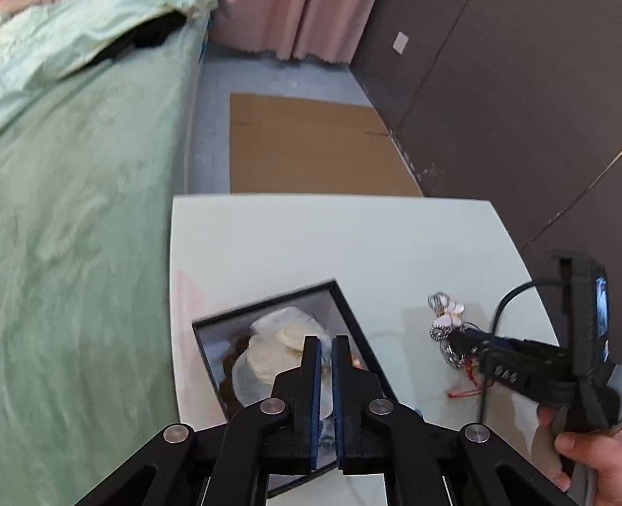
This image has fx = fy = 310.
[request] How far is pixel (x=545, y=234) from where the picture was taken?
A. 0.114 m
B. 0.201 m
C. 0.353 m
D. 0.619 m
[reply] D. 0.619 m
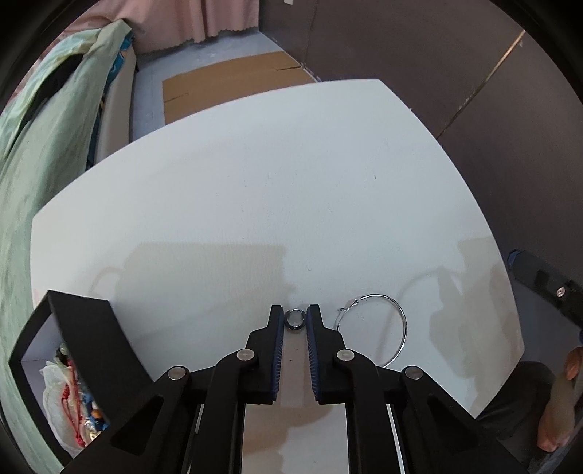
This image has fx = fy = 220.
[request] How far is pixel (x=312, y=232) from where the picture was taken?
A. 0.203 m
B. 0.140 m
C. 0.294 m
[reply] B. 0.140 m
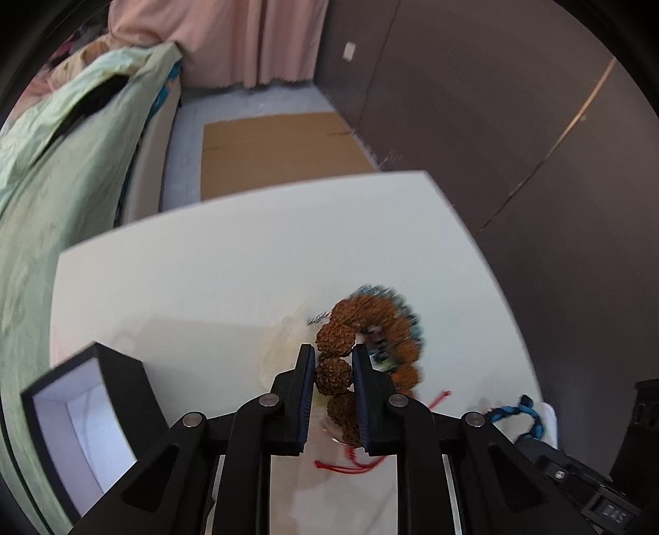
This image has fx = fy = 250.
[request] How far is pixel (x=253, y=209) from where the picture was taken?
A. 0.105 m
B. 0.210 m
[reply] B. 0.210 m
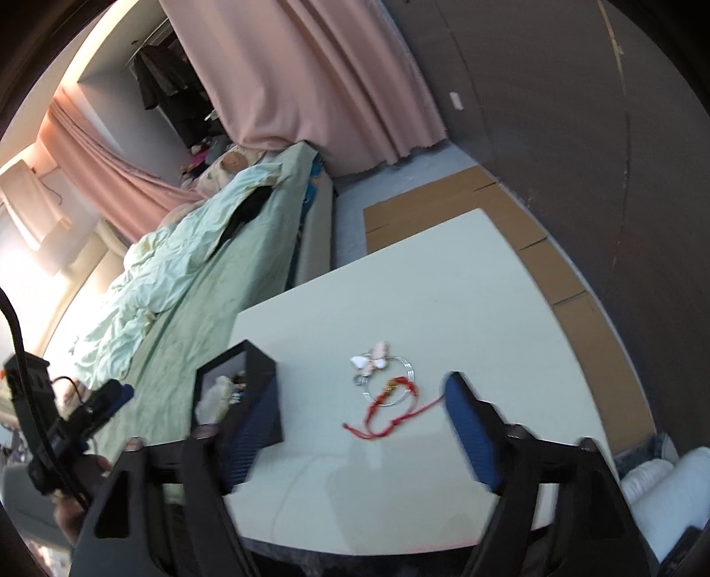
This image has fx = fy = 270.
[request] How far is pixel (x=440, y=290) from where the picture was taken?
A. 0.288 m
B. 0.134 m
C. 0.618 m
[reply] A. 0.288 m
